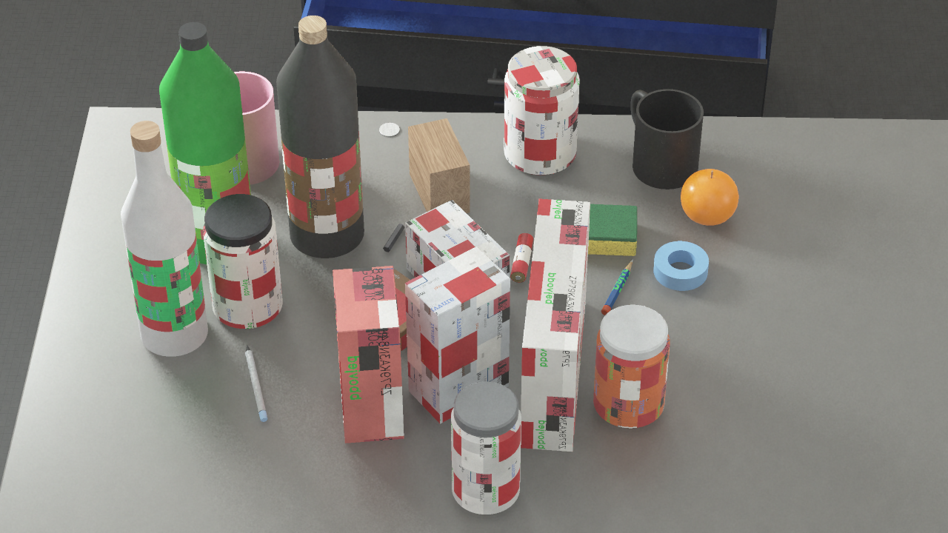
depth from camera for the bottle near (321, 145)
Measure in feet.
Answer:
7.8
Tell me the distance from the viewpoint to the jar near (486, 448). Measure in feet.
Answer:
7.0
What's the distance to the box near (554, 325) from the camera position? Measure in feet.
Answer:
7.2
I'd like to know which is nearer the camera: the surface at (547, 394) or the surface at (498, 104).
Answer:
surface at (547, 394)
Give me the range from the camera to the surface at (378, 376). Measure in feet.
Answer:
7.3
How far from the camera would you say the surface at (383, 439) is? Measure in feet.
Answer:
7.5
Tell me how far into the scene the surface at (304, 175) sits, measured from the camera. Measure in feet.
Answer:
7.9
